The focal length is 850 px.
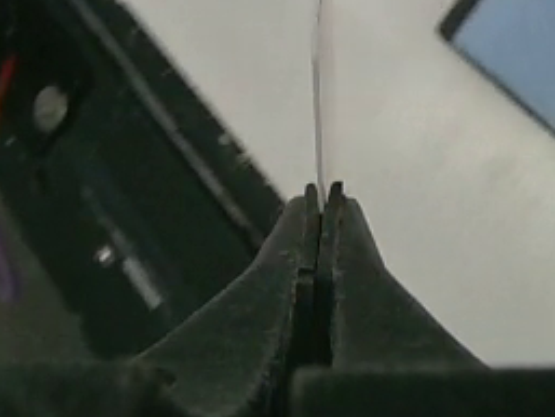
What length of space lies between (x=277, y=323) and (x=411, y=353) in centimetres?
1.6

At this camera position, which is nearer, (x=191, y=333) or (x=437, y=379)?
(x=437, y=379)

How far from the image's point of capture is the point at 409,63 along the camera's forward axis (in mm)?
369

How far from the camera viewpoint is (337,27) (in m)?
0.394

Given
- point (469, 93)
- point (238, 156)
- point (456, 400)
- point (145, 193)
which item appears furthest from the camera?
point (145, 193)

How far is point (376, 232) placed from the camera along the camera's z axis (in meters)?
0.382

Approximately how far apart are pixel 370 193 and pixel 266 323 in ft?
0.970

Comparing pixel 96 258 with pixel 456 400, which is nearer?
pixel 456 400

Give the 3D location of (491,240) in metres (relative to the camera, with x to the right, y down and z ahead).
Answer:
(0.087, 0.013, 0.345)

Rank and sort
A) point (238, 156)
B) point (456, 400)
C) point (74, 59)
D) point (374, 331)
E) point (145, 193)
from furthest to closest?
point (74, 59), point (145, 193), point (238, 156), point (374, 331), point (456, 400)

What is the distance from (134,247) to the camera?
48.9 cm

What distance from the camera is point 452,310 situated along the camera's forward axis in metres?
0.358

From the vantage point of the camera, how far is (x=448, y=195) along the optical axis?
35.7 centimetres

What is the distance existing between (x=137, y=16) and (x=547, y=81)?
0.854 ft

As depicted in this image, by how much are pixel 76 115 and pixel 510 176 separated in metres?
0.289

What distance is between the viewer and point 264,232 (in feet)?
1.404

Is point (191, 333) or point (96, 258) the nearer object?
point (191, 333)

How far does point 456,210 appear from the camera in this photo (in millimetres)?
355

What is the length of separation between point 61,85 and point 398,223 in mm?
259

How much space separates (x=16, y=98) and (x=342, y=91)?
0.264 metres

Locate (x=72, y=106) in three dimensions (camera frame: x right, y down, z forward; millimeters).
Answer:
(-124, -63, 527)

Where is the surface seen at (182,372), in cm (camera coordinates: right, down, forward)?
(-0.8, 1.4, 7.8)

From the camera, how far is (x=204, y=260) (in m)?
0.454
